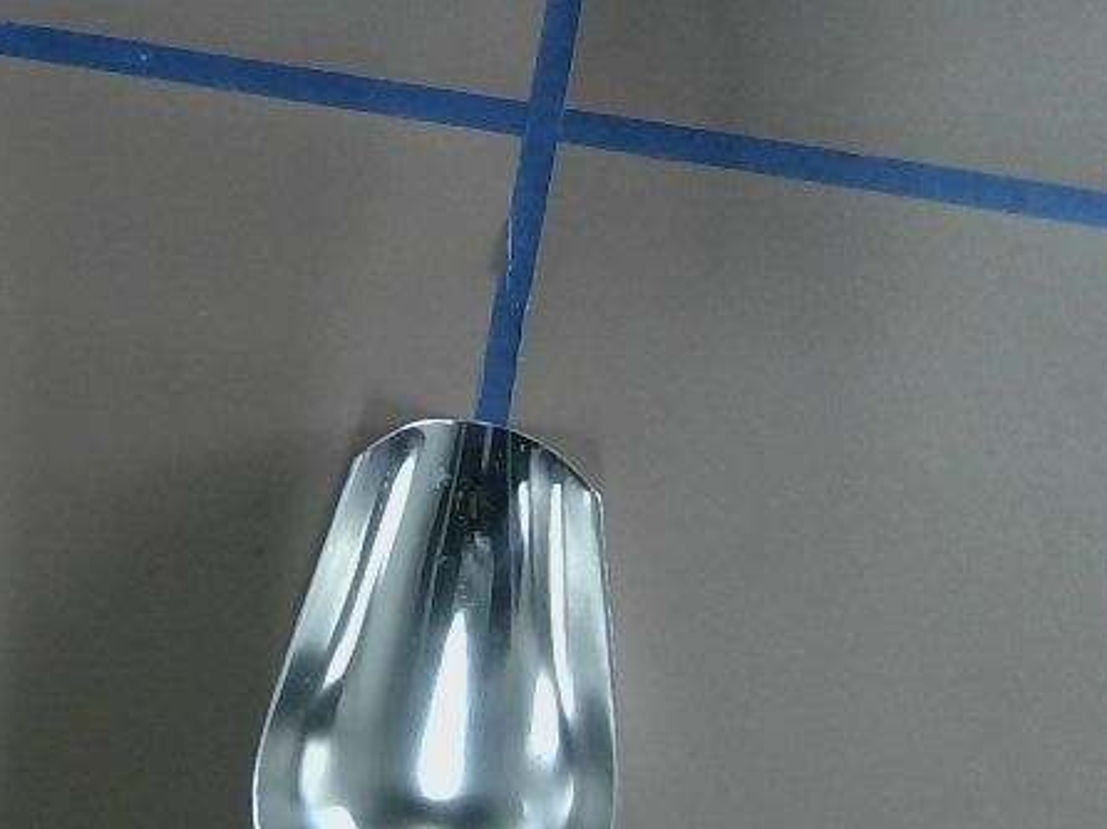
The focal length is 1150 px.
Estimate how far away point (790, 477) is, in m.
0.331
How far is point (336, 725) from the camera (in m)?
0.316
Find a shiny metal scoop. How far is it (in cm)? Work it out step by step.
Pixel: (433, 768)
Edges: (274, 702), (611, 702)
Size in pixels = 611 - 274 = 337 px
True size ≈ 9.3 cm
Distance = focal length * true size / size in pixels = 1150 * 9.3 / 337 = 31.7 cm
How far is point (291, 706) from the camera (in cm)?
31.6
